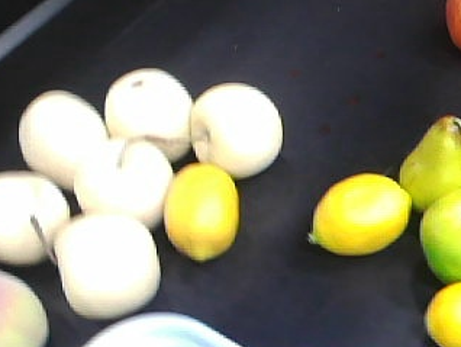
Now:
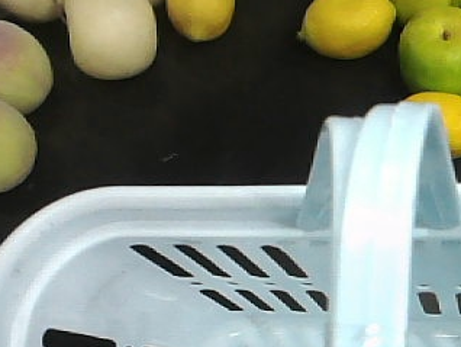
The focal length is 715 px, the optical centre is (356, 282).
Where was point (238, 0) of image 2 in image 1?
[242, 210]
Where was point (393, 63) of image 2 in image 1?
[418, 253]
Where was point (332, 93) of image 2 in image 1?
[353, 294]
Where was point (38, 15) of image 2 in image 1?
[27, 257]
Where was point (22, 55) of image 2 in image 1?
[11, 311]
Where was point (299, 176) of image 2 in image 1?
out of view
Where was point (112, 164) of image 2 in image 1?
out of view
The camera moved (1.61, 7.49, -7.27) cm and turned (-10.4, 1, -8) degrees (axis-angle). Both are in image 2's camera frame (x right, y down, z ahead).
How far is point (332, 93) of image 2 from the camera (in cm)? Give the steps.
In image 1: (353, 294)
Lens distortion: small
Without the rotation = (353, 294) rotated by (10.4, -1, 8) degrees = (348, 162)
Shift in y = 162 − 93 = 69 px
Pixels from centre = 162 − 282 = -120 px
Depth = (focal length × move down − pixels from centre × move ahead) ÷ shift = (715 × 7.49 − (-120) × (-7.27)) ÷ 69 = (5355.35 − 872.4) ÷ 69 = 4482.95 ÷ 69 = 65.0 cm
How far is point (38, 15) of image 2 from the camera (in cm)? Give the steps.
In image 1: (27, 257)
Lens distortion: too large to triangulate
Depth by eye ≈ 64.4 cm
